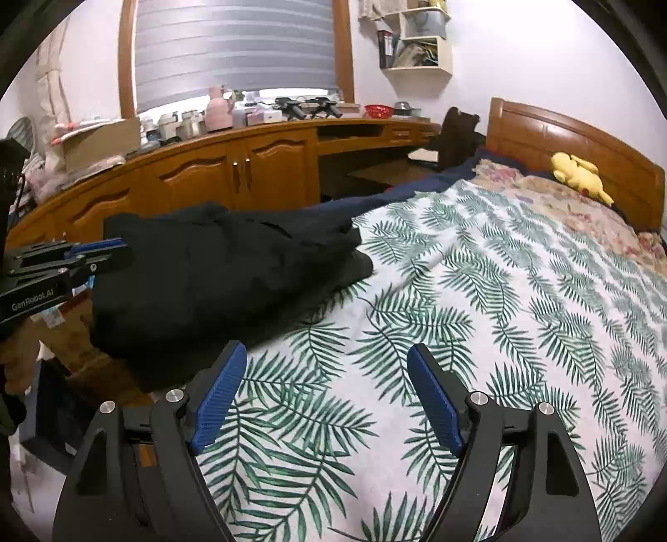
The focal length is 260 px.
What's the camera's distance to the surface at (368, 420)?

21.1 centimetres

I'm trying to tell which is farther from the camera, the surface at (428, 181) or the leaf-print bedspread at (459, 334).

The surface at (428, 181)

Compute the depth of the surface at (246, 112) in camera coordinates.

105.1 centimetres

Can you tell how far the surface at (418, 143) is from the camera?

157.1 centimetres

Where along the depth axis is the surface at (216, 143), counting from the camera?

79.9 centimetres

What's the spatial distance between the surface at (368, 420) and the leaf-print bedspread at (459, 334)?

16.3 centimetres

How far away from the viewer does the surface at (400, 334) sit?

31.0 centimetres

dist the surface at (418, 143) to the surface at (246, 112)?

118.8 centimetres

